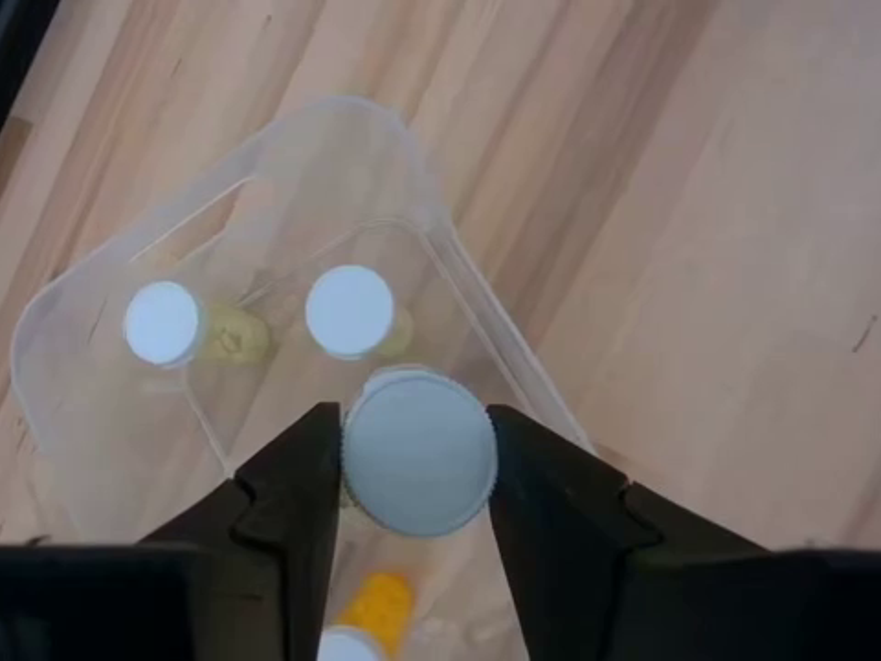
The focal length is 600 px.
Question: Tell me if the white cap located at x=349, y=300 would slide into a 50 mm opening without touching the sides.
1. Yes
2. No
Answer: 1. Yes

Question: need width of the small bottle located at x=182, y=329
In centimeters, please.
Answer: 2.0 cm

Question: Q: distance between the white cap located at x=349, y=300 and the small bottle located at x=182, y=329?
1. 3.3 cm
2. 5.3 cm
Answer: 2. 5.3 cm

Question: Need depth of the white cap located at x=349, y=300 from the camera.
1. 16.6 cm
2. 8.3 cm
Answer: 1. 16.6 cm

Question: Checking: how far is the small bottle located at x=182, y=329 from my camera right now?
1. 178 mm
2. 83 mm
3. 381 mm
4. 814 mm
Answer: 1. 178 mm

